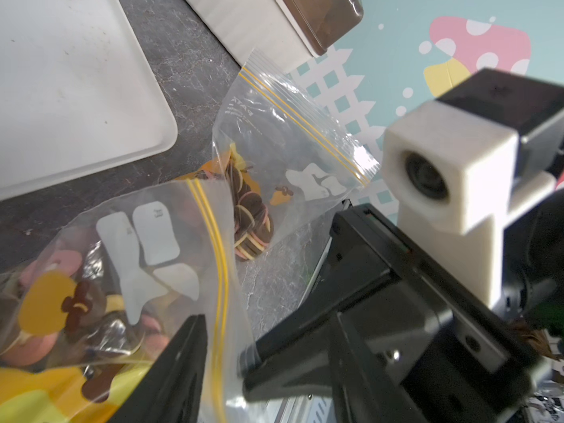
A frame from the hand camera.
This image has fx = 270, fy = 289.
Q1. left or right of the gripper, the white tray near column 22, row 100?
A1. To center on the white tray near column 22, row 100, the arm must translate left.

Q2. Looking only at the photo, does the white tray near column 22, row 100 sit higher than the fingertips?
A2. Yes.

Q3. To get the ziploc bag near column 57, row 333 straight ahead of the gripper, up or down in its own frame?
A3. In gripper coordinates, the vertical direction toward the ziploc bag near column 57, row 333 is down.

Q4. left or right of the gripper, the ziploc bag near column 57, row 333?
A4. To center on the ziploc bag near column 57, row 333, the arm must translate left.

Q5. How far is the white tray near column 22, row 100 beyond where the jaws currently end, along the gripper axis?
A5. The forward distance from the fingertips along the tool axis to the white tray near column 22, row 100 is 0.157 m.

